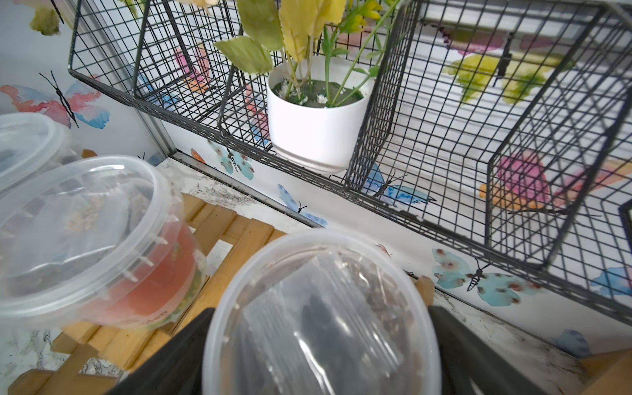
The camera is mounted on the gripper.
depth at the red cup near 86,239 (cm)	9
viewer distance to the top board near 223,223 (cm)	17
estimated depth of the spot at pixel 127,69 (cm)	49
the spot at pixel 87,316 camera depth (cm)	8
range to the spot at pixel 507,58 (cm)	19
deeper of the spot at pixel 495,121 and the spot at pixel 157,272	spot at pixel 495,121
